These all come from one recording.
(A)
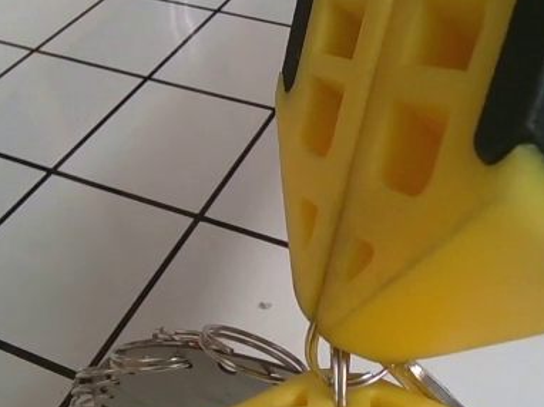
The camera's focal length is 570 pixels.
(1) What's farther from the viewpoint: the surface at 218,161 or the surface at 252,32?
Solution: the surface at 252,32
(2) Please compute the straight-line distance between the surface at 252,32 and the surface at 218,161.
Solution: 14.6 centimetres
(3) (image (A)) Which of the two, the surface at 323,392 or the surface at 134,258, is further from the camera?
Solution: the surface at 134,258
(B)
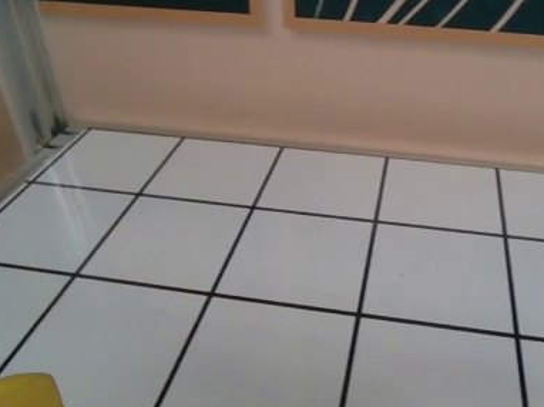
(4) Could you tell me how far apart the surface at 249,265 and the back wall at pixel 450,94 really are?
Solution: 24.9 centimetres
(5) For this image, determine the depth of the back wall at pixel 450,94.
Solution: 50.2 centimetres
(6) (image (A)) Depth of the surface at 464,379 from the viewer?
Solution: 23.6 centimetres
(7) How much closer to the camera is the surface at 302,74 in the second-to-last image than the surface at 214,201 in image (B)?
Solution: 39.0 centimetres
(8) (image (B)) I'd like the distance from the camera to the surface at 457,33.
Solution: 47.0 centimetres
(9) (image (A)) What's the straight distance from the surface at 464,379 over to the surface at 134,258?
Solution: 17.1 centimetres
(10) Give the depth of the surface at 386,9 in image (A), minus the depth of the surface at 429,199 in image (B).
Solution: -39.2 centimetres
